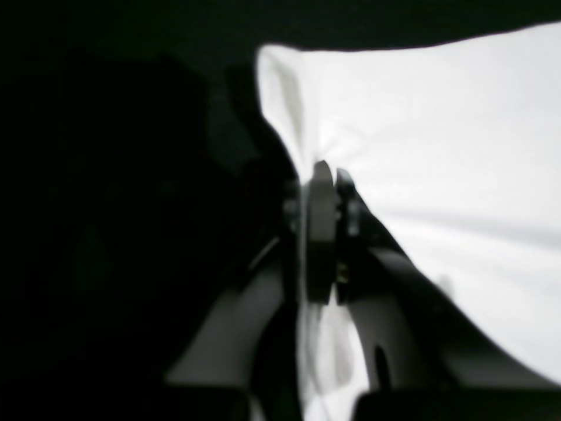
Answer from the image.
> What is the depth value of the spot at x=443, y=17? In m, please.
0.123m
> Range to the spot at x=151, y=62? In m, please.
0.119m
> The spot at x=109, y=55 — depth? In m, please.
0.120m
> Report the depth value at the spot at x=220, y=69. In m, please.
0.118m
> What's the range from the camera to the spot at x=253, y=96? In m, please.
0.118m
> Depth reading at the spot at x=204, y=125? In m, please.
0.118m
